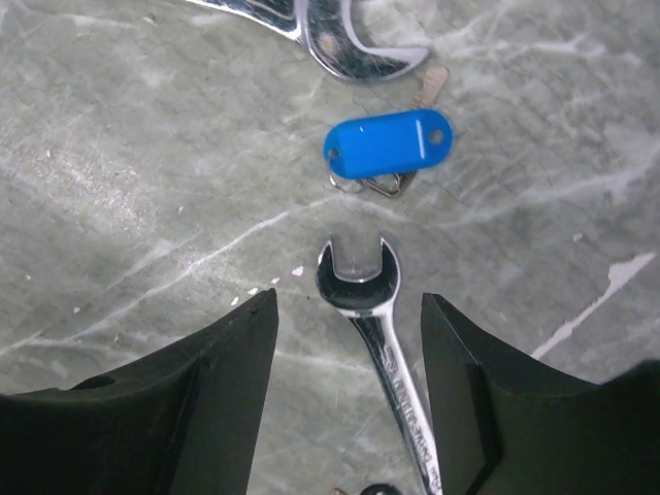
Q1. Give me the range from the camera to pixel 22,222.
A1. The distance between the lens and pixel 22,222 is 0.190 m.

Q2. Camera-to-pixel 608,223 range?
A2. As far as I can tell, pixel 608,223 is 0.173 m from the camera.

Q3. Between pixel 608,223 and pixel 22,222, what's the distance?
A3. Pixel 608,223 and pixel 22,222 sit about 0.238 m from each other.

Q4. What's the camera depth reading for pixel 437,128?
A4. As far as I can tell, pixel 437,128 is 0.166 m from the camera.

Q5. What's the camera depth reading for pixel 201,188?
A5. The distance from the camera to pixel 201,188 is 0.182 m.

